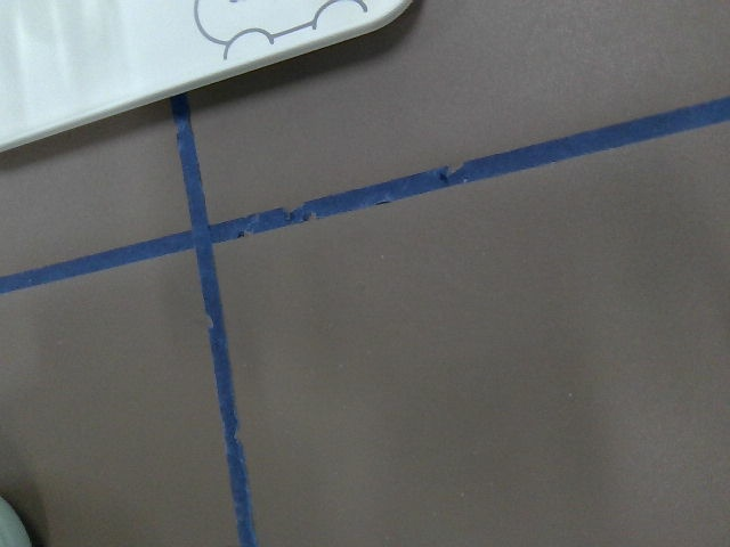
Tell me by how much pixel <2, 386> is farther from the camera than pixel <436, 365>.
Options: 6 centimeters | 4 centimeters
6 centimeters
Find the depth of pixel <590, 242>.
Options: 14 centimeters | 39 centimeters | 23 centimeters
23 centimeters
How far is pixel <429, 411> from me, looking through this camera?
Options: 15 centimeters | 25 centimeters
25 centimeters
How far does pixel <443, 147> lie from the point of view of this shot?
Options: 6 centimeters | 25 centimeters | 3 centimeters | 12 centimeters
25 centimeters
Next, the distance between pixel <2, 386> and pixel <436, 365>.
Options: 56 centimeters | 122 centimeters | 26 centimeters
26 centimeters
please estimate depth for pixel <485, 430>
Options: 37 centimeters | 57 centimeters | 88 centimeters | 24 centimeters
24 centimeters
Please report the distance between the lens and pixel <654, 254>.
Options: 11 centimeters | 22 centimeters
22 centimeters
